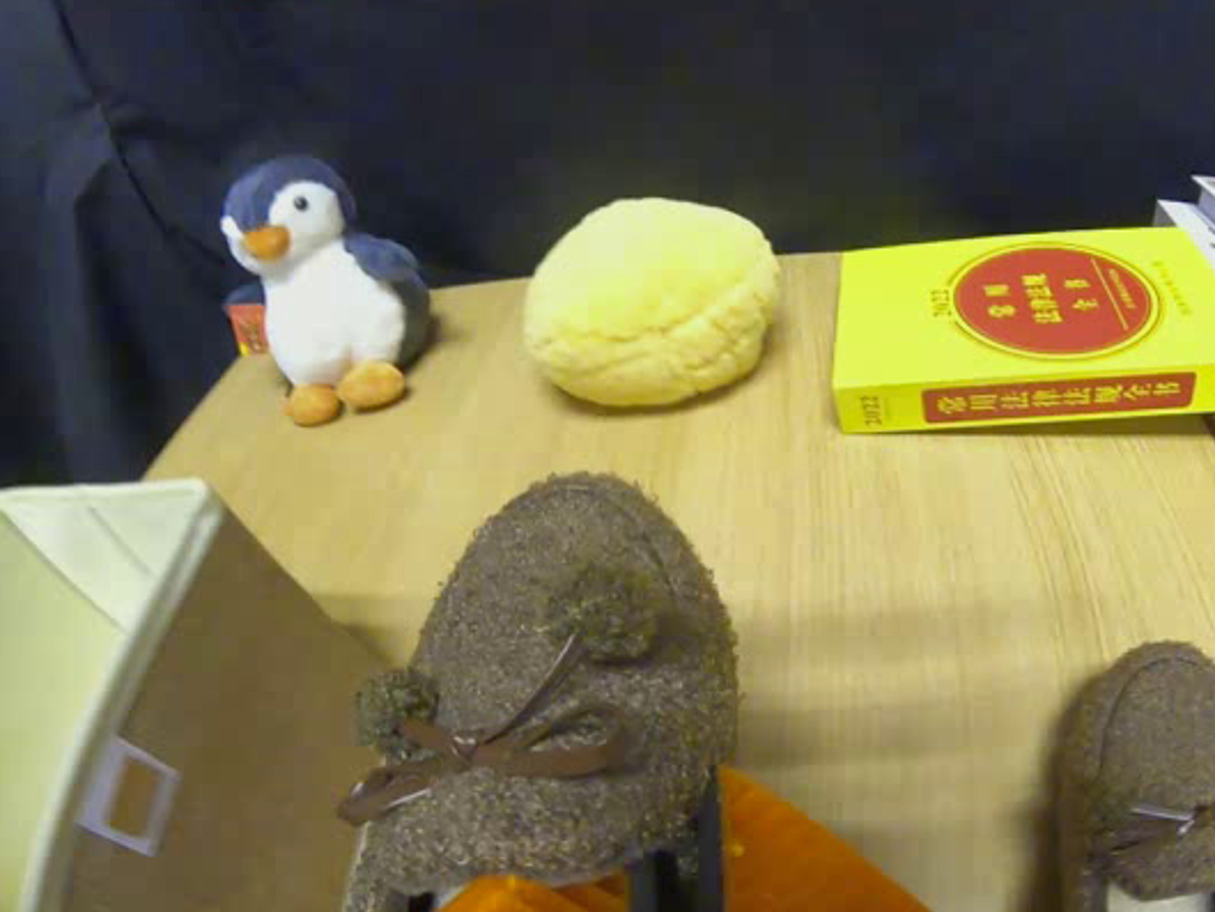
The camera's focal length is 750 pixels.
Teleop here, how wide is the yellow bun-shaped cushion at pixel x=653, y=304 so I can set the jaws?
=> I'd estimate 0.157 m.
Please identify which of the yellow bun-shaped cushion at pixel x=653, y=304 and the plush penguin at pixel x=315, y=281 is nearest the camera.
=> Pretty sure it's the yellow bun-shaped cushion.
In the actual world, the yellow bun-shaped cushion at pixel x=653, y=304 is how far from the plush penguin at pixel x=315, y=281?
=> Estimated: 0.274 m.
